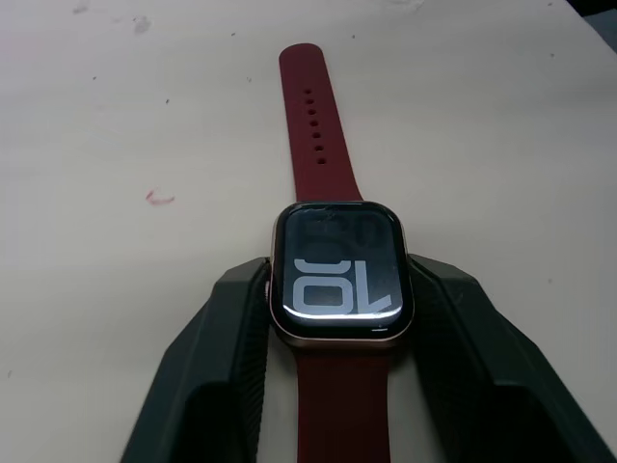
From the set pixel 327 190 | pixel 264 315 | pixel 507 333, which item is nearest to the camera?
pixel 507 333

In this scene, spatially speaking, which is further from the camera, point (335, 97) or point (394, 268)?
point (335, 97)

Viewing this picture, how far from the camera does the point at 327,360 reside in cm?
8.9

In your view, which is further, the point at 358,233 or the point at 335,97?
the point at 335,97

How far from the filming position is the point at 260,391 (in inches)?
3.10

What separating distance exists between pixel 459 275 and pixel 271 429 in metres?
0.057

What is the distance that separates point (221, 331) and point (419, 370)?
0.049 m

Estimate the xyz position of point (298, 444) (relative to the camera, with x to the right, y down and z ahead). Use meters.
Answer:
(-0.002, 0.047, 0.084)

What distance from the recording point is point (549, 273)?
109 mm

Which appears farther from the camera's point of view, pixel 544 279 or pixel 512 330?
pixel 544 279

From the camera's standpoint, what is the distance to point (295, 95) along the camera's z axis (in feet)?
0.539

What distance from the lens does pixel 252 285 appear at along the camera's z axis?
0.081 m

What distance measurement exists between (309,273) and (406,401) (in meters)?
0.037

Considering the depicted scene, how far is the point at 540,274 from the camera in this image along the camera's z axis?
0.109 metres

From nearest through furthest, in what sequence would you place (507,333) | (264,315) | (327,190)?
(507,333) < (264,315) < (327,190)

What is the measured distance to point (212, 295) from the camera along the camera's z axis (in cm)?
7.6

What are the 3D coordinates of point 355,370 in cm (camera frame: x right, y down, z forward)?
(1.1, 3.2, 8.8)

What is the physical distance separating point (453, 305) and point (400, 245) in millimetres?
27

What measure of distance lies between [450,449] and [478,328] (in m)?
0.027

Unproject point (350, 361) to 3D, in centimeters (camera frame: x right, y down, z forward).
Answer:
(1.0, 3.0, 8.8)

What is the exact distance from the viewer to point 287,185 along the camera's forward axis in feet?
0.449

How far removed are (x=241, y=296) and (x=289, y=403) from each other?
0.123 feet

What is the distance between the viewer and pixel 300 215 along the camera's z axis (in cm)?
10.1
